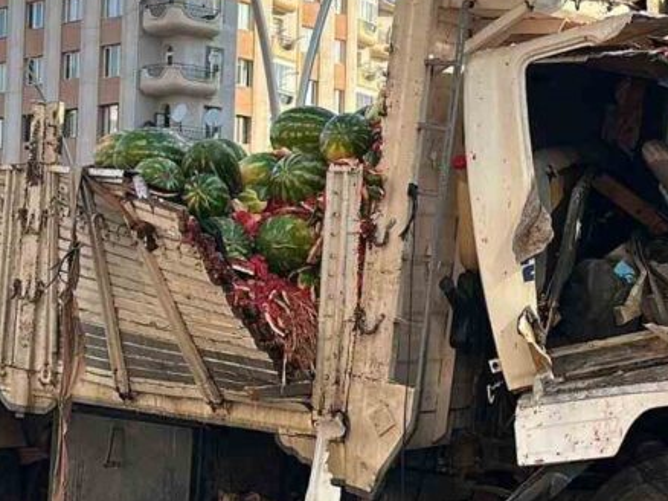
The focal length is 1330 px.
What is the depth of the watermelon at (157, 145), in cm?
641.8
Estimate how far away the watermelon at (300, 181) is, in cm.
600.0
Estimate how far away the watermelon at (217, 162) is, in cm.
636.7
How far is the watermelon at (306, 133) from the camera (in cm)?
640.6
